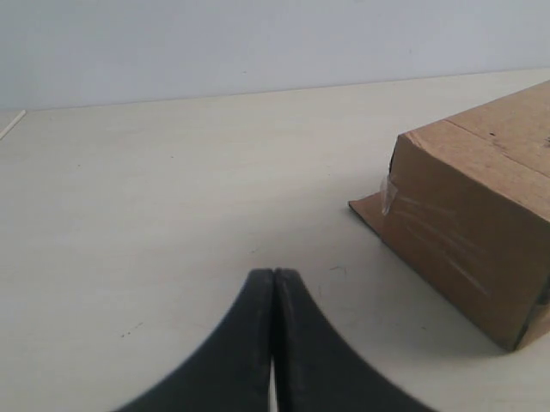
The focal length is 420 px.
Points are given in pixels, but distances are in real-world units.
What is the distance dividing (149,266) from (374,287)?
191 millimetres

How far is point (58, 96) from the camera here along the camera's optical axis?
25.96 inches

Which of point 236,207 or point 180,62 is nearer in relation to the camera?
point 236,207

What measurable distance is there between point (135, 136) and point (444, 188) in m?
0.423

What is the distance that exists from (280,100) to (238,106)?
0.211 feet

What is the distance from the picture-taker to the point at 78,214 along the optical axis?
1.446 ft

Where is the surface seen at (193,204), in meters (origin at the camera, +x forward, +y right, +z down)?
(0.440, -0.083, 0.018)

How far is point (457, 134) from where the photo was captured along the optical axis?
0.314 metres

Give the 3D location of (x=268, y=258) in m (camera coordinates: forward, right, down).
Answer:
(0.368, -0.004, 0.063)

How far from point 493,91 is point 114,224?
0.541 metres

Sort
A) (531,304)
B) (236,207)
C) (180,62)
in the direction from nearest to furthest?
(531,304) < (236,207) < (180,62)

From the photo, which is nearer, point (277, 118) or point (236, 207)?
point (236, 207)

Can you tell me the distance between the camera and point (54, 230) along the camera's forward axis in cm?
42.1

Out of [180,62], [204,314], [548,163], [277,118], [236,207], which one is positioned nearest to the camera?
[548,163]

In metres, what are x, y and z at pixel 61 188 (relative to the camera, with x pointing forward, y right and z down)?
(0.483, -0.240, 0.002)

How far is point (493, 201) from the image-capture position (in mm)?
257

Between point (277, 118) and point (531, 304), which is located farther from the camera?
point (277, 118)

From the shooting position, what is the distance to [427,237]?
316 mm

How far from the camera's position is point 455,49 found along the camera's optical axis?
0.652m

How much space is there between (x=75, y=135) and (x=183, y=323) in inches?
15.07

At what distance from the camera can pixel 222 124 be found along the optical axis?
0.587 metres

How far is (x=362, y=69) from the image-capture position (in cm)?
66.2

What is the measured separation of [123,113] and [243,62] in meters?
0.197
